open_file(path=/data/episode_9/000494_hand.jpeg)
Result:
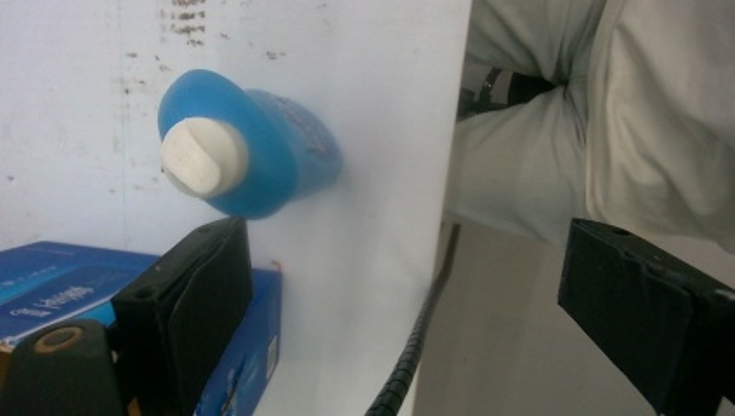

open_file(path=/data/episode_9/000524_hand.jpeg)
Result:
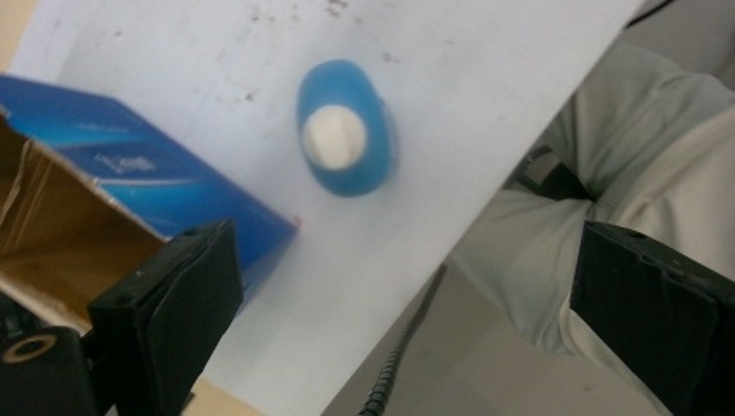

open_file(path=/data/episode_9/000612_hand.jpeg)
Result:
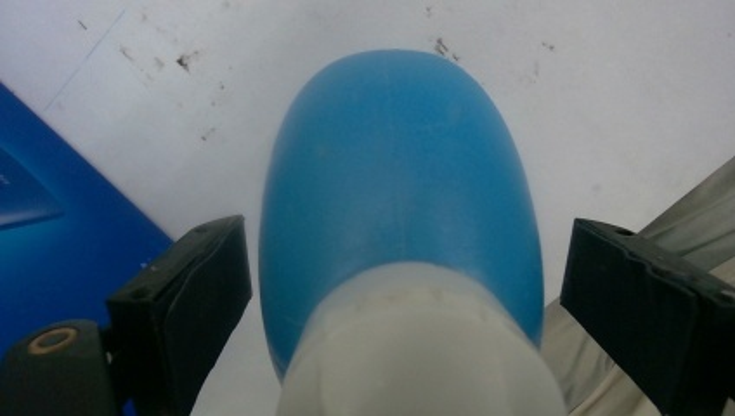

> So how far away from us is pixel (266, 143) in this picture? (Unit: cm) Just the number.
22.1
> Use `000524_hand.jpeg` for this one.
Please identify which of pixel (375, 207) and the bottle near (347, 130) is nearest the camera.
bottle near (347, 130)
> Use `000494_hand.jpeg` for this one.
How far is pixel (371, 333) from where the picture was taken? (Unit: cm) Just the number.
36.9
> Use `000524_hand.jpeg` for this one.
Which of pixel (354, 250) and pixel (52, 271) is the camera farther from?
pixel (354, 250)
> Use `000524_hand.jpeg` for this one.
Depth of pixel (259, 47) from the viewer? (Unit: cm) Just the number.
37.7
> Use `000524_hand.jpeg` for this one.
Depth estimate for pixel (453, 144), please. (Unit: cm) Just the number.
37.2
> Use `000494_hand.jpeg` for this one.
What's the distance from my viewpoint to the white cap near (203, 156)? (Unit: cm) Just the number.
14.3
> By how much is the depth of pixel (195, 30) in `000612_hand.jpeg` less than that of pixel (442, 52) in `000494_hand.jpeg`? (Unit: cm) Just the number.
11.2
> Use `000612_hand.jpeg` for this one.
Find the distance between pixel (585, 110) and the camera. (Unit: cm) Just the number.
21.5
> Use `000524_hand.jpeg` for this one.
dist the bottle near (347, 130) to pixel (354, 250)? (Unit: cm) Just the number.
22.9
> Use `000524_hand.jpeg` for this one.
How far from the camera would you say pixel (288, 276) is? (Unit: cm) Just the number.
41.1
